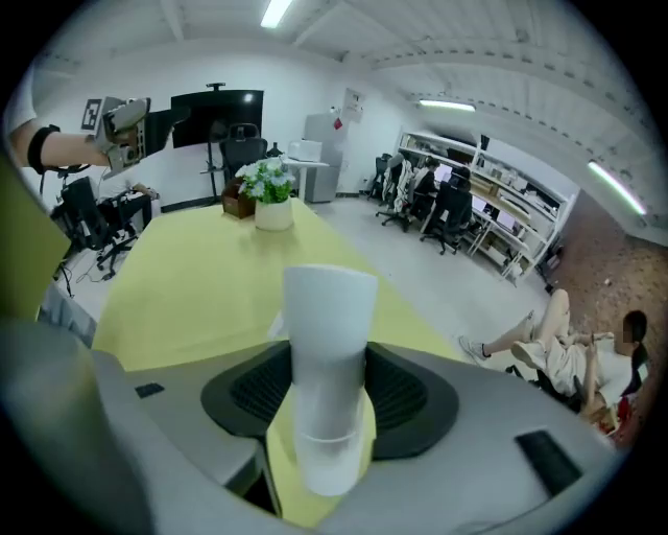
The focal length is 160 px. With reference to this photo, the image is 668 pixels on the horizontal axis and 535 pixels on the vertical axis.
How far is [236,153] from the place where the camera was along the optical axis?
4.147 ft

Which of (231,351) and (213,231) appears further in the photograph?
(213,231)

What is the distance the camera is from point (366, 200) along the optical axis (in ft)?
11.045

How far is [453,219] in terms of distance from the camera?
68.87 inches

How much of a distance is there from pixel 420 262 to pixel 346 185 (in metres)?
2.318

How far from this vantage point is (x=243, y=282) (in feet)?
0.862

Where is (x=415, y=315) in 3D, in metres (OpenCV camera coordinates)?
(0.159, 0.091, 0.263)

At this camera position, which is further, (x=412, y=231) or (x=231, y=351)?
(x=412, y=231)

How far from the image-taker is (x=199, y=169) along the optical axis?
1.791 m

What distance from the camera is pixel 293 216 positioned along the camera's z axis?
50.1cm

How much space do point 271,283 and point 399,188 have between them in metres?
2.228

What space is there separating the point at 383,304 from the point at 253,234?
352 millimetres

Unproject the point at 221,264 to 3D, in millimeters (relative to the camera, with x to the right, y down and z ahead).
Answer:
(-218, -1, 286)

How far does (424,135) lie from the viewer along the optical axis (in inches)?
101.44

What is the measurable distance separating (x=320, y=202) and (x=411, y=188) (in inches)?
62.11

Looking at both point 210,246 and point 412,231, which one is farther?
point 412,231

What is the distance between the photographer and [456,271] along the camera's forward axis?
1.749 metres

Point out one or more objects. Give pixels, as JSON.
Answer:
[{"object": "spray bottle", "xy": [329, 344]}]
